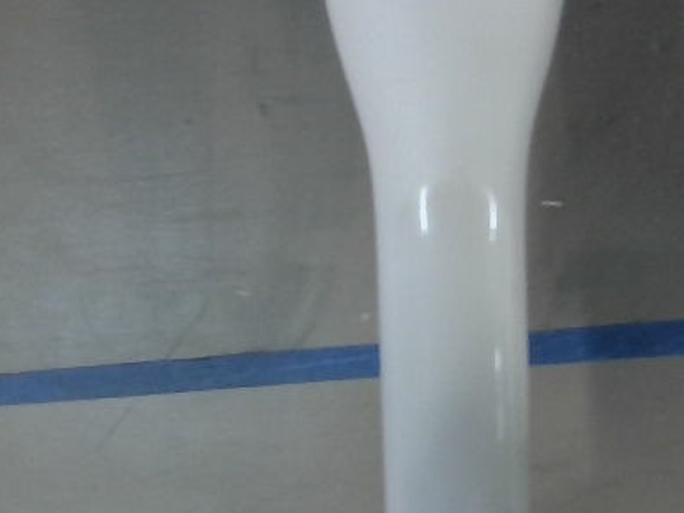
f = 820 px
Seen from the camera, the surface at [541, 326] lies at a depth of 0.207 m.
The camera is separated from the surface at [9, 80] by 0.201 m.
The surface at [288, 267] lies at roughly 0.209 m from the camera.
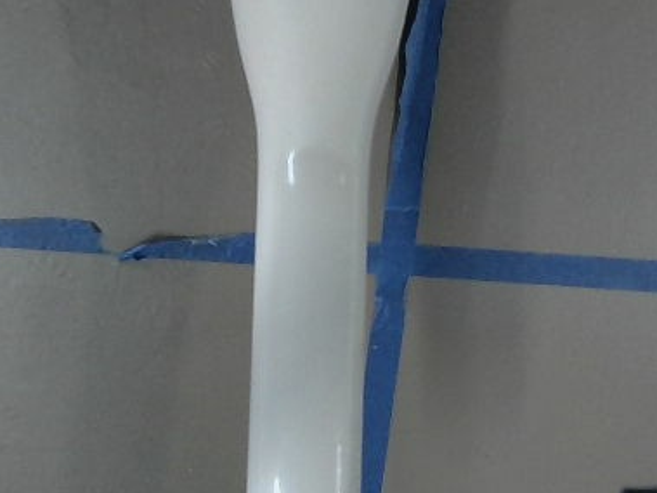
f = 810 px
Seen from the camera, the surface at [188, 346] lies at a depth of 0.239 m.
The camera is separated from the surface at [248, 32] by 0.158 m.
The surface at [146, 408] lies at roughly 0.246 m from the camera.
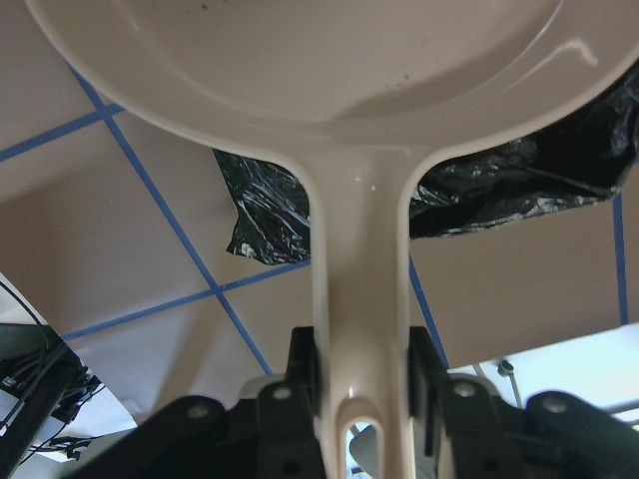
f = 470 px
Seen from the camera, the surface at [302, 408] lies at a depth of 0.103 m.
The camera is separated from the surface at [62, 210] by 0.523 m.
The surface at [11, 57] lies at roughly 0.435 m from the camera.
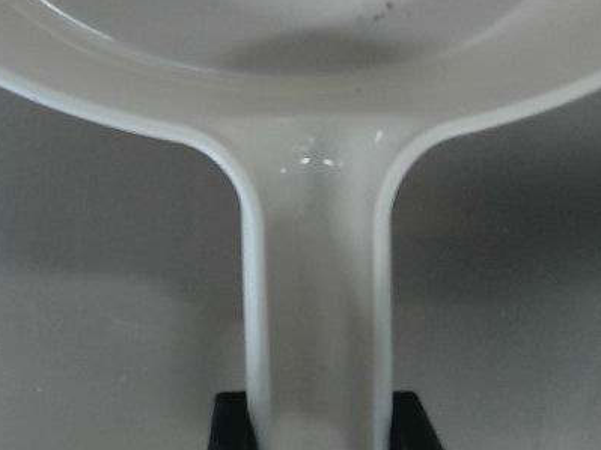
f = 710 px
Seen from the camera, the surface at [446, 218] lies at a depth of 0.216 m.
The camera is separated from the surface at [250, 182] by 0.145 m.
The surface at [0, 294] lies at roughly 0.212 m from the camera.
